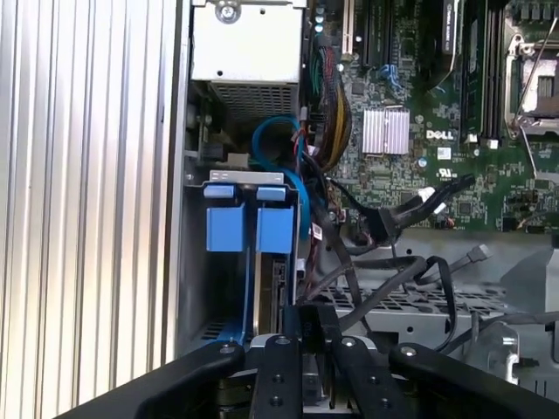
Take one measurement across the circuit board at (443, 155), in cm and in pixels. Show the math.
Actual size ~ 23.1 cm
Opposite edges: (344, 56), (516, 229)
Size in the image = sqrt((516 - 344)**2 + (229 - 56)**2) = 244 px
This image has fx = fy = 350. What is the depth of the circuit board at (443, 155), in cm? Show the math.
Depth = focal length * actual size / size in the image = 350 * 23.1 / 244 = 33.1 cm
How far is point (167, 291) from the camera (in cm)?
19.4
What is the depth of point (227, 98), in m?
0.22
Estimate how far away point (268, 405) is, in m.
0.08
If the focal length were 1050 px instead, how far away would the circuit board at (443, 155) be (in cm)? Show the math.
Depth = focal length * actual size / size in the image = 1050 * 23.1 / 244 = 99.4 cm
